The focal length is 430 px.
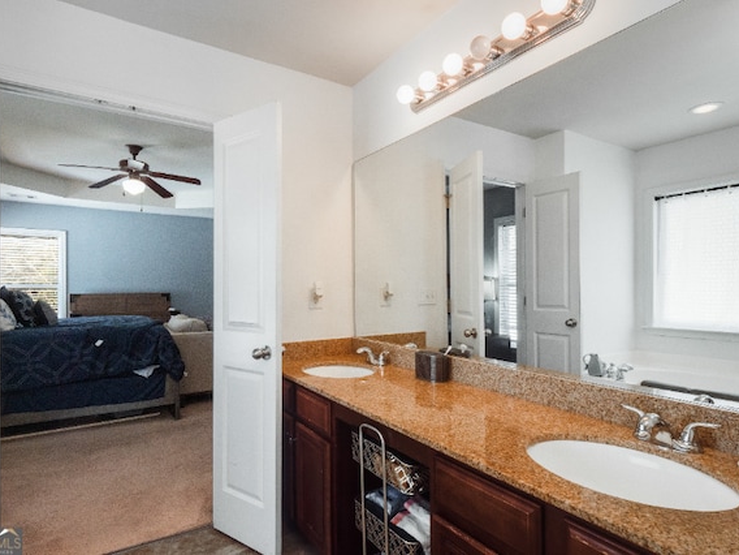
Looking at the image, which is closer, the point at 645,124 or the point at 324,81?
the point at 645,124

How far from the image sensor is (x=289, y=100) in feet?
8.23

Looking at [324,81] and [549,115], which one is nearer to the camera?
[549,115]

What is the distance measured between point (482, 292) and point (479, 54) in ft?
3.14

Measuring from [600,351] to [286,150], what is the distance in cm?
190

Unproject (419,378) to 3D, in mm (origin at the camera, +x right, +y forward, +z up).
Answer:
(231, 2002, -468)

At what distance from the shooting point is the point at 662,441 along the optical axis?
1.15 meters

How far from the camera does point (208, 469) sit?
9.21ft

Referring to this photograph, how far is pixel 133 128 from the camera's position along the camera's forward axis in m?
3.90

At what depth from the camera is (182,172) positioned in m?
5.52

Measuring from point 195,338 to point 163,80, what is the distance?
8.59ft

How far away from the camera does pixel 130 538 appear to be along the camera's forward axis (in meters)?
2.03

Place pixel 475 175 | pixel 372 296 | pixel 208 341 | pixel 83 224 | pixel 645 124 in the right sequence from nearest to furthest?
pixel 645 124, pixel 475 175, pixel 372 296, pixel 208 341, pixel 83 224

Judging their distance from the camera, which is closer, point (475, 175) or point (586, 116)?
point (586, 116)

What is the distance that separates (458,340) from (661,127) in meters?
1.15

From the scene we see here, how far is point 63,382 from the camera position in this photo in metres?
3.45

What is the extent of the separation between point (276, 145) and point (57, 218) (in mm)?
6111

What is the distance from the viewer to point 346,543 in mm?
1721

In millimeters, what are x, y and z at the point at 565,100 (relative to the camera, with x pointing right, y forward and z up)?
(692, 1542, 624)

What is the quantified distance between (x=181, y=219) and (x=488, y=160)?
668 centimetres

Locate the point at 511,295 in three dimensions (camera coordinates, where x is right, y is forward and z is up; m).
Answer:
(0.56, 1.71, -0.07)

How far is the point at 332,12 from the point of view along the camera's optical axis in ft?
6.46

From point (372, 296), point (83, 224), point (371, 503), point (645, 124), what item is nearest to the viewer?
point (645, 124)
